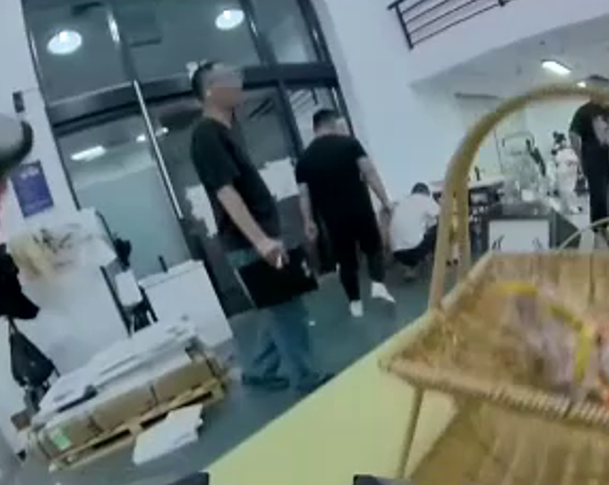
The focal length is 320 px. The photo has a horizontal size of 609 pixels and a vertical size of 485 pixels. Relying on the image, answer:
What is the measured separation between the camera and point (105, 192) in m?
2.837

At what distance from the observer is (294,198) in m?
3.898

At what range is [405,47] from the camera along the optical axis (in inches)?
178.48

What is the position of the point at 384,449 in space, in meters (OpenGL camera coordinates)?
(0.101, -0.245, -0.329)

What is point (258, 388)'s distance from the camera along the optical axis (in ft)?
6.152

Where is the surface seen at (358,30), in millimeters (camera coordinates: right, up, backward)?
(720, 2824, -4084)

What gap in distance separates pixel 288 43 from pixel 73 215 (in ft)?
10.775

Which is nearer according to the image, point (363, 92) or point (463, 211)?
point (463, 211)

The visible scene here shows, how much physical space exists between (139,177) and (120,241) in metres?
0.857

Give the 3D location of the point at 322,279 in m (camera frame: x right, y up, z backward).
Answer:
(0.223, -0.448, -3.924)

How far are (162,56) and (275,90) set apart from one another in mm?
1301

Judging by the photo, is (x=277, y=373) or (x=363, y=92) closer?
(x=277, y=373)

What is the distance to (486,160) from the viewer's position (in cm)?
566.6

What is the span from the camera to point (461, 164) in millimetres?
192

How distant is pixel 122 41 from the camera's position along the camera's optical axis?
296.7cm

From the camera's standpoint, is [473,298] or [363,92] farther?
[363,92]

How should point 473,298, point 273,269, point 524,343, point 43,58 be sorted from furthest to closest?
point 43,58
point 273,269
point 473,298
point 524,343

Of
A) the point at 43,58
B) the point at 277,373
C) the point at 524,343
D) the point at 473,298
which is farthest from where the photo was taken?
the point at 43,58

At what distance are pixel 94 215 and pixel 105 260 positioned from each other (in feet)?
1.217

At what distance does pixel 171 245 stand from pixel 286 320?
2090 mm

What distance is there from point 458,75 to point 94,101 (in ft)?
15.222

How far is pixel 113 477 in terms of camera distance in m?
1.254

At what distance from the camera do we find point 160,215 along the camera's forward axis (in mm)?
3105
